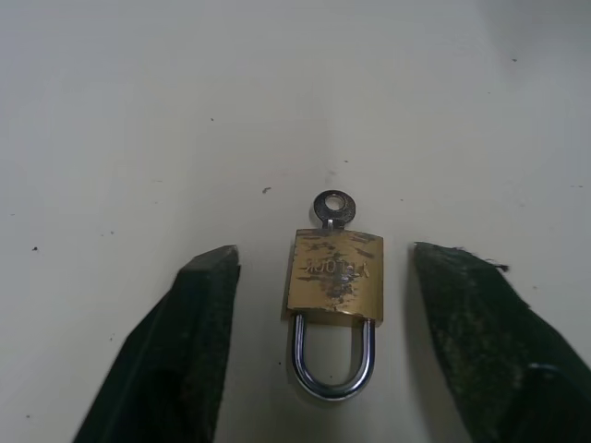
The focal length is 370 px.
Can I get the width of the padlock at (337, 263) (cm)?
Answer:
2.4 centimetres
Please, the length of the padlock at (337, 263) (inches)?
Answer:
2.3 inches
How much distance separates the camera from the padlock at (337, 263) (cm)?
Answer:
9.4 centimetres
